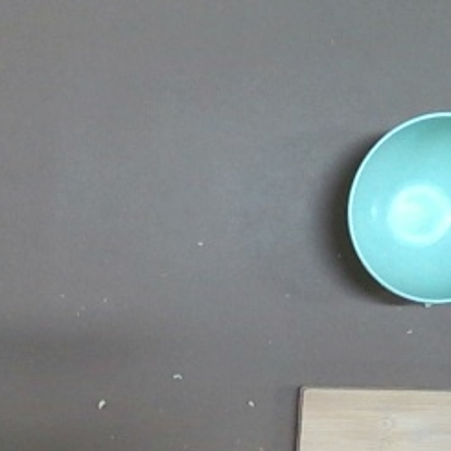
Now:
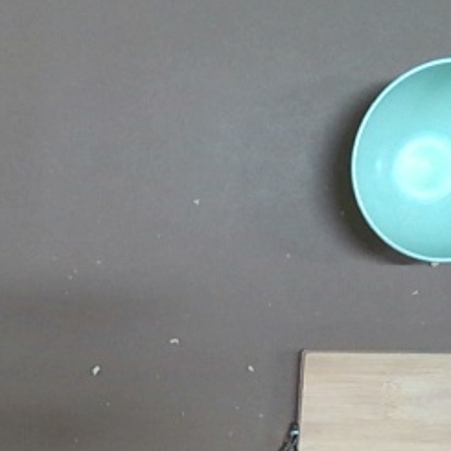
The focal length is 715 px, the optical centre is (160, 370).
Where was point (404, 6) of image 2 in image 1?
[396, 63]
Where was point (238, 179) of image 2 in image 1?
[240, 223]
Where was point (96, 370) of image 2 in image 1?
[102, 404]
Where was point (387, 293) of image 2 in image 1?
[382, 332]
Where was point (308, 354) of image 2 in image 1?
[306, 390]
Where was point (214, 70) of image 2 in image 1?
[218, 121]
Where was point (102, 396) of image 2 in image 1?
[107, 429]
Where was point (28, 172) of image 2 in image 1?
[40, 213]
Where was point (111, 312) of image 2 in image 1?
[117, 347]
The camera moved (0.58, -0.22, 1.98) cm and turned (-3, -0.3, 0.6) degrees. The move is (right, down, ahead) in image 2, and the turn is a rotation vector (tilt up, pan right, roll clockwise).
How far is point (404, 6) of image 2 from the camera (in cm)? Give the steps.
In image 1: (396, 63)
Lens distortion: too large to triangulate
Depth by eye ≈ 50.9 cm
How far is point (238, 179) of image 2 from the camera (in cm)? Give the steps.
In image 1: (240, 223)
Lens distortion: small
Corrected for the turn = (240, 223) rotated by (3, 0.3, -0.6) degrees = (243, 183)
Disparity in x = 243 - 238 = 5 px, too small to triangulate
Depth by eye ≈ 53.7 cm
